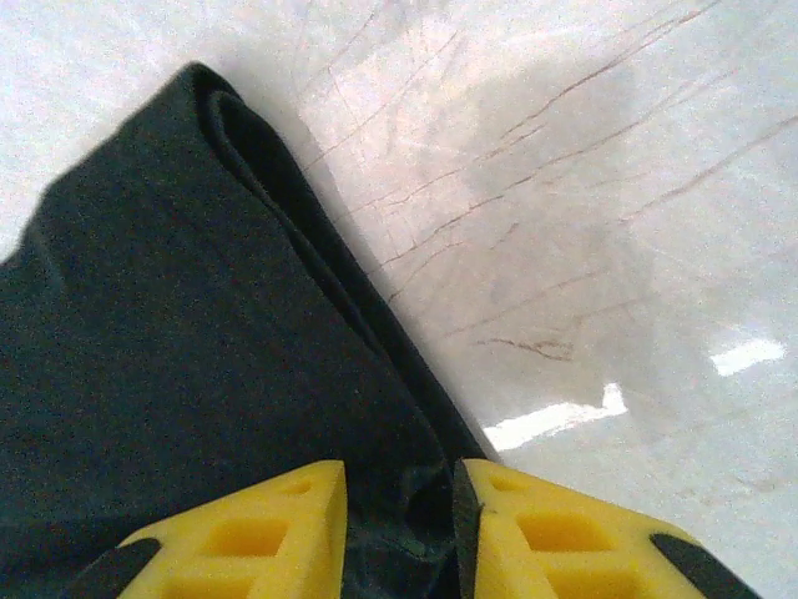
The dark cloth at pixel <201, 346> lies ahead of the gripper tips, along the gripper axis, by four centimetres.
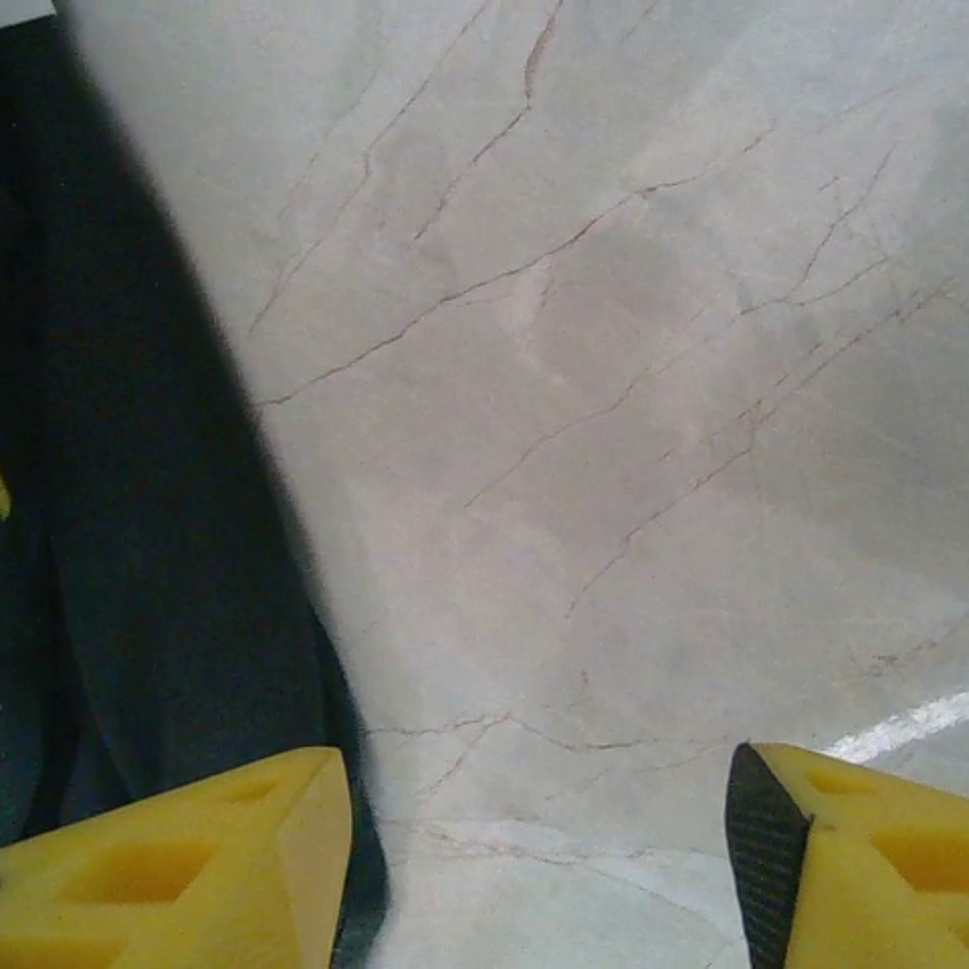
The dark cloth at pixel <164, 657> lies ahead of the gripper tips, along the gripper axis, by eight centimetres.
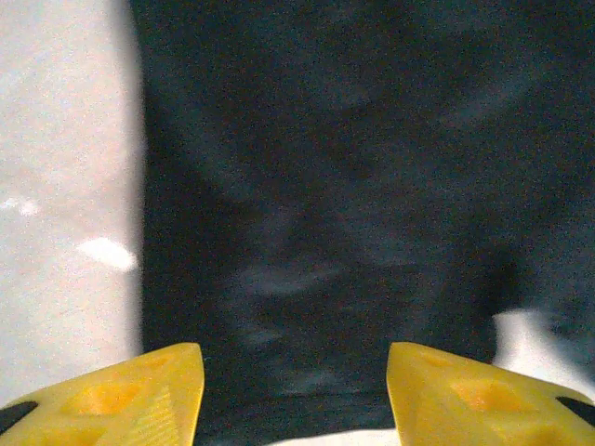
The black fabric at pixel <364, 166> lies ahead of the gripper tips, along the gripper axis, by seven centimetres.
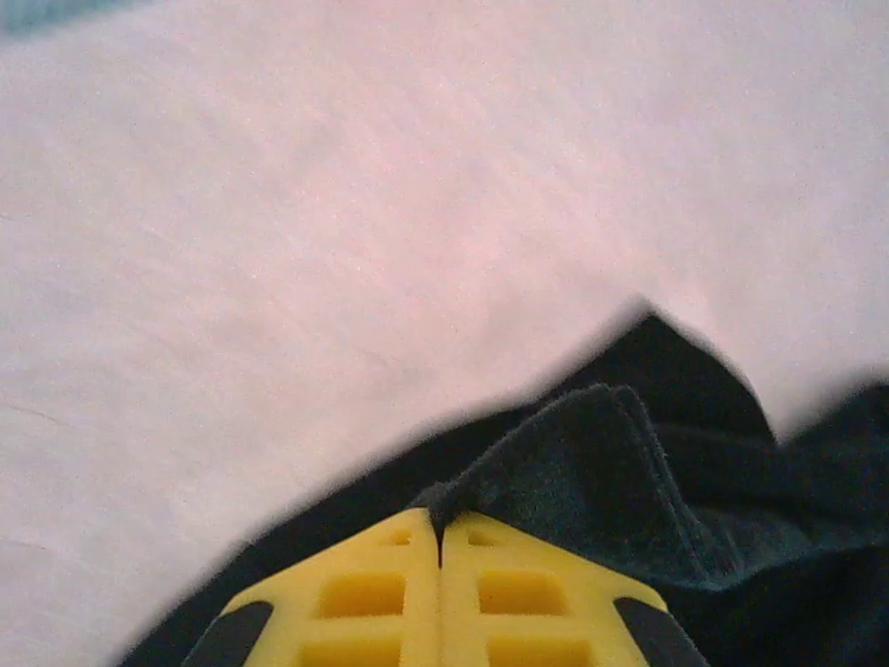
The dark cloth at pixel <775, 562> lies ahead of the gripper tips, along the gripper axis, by eight centimetres.
